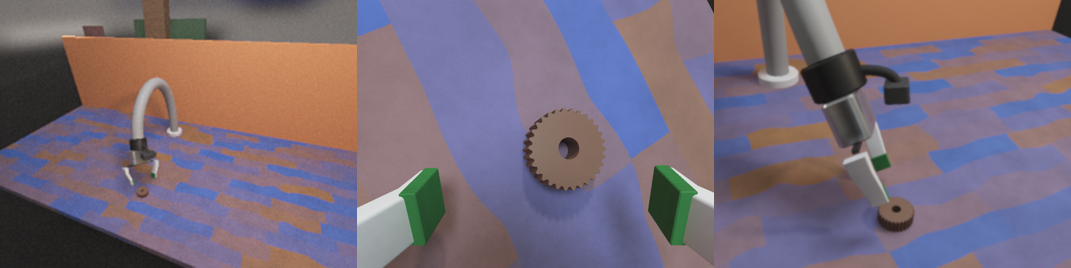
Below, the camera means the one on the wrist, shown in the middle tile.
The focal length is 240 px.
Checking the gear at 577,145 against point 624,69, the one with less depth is the gear at 577,145.
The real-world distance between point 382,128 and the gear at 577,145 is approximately 118 mm.
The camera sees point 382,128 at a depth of 142 mm.
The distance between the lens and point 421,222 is 99 mm.
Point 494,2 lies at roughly 170 mm from the camera.
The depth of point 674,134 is 193 mm.
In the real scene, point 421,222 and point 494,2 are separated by 148 mm, point to point.
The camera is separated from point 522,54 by 170 mm.
